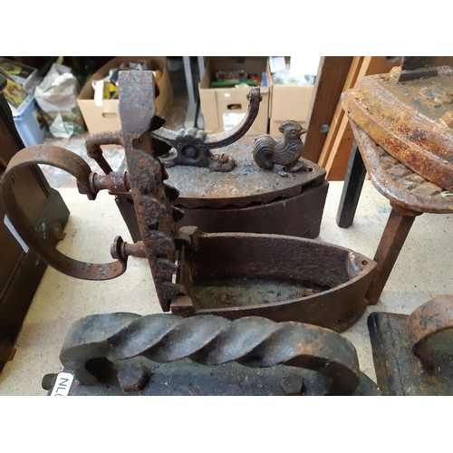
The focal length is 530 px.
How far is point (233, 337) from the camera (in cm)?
82.8
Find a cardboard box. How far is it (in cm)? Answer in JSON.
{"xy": [110, 106], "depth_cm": 187.5}
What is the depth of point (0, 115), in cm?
110.5
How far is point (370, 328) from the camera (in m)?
1.11
